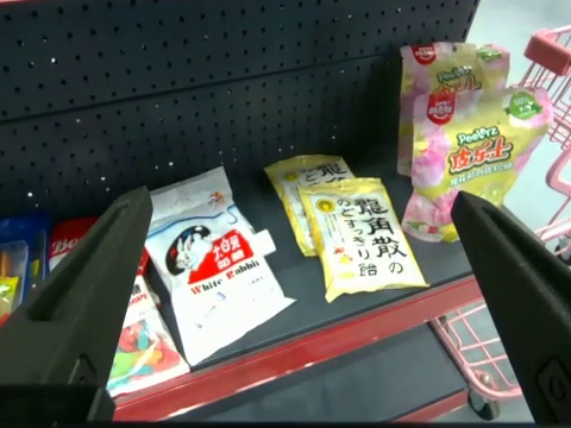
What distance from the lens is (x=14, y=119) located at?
45.4 centimetres

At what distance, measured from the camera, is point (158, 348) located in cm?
42.2

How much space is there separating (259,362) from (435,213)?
0.969 ft

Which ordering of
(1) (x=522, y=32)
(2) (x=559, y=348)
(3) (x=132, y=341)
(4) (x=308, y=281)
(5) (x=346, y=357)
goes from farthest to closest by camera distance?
(1) (x=522, y=32)
(5) (x=346, y=357)
(4) (x=308, y=281)
(3) (x=132, y=341)
(2) (x=559, y=348)

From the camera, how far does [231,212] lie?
515 millimetres

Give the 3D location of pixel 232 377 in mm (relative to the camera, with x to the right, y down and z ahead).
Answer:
(-60, 185, 437)

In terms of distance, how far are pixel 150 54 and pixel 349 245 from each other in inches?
13.38

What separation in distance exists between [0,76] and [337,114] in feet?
1.462

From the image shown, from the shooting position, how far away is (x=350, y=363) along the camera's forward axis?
0.845m

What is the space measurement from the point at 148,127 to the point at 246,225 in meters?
0.188

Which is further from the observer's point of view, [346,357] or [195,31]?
[346,357]

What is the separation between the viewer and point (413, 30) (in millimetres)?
576

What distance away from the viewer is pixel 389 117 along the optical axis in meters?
0.665

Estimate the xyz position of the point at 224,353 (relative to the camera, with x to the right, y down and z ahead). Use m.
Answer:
(-0.068, 0.157, 0.433)

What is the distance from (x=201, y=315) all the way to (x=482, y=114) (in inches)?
16.00

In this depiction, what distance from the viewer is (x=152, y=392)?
16.03 inches

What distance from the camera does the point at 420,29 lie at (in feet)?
1.897

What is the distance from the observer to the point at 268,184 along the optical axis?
624 millimetres

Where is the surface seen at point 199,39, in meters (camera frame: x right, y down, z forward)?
(-0.104, -0.210, 0.473)

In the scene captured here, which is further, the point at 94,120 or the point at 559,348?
the point at 94,120

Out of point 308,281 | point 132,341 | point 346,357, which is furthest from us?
point 346,357

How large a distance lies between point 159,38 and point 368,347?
726 mm

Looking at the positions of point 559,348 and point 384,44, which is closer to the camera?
point 559,348
